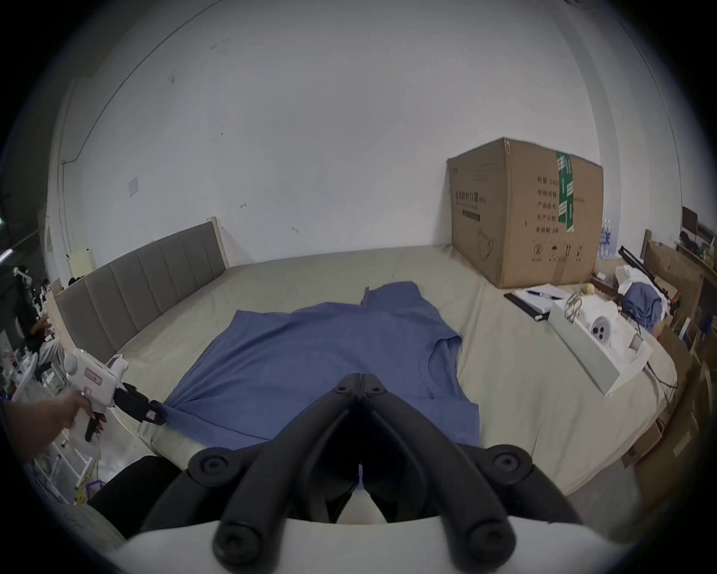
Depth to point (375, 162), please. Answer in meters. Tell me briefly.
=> Depth: 1.026 metres.
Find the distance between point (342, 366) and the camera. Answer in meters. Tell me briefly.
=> About 0.416 metres from the camera.
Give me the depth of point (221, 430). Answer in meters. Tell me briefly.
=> 0.271 metres.
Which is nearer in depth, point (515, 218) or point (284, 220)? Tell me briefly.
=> That's point (515, 218).
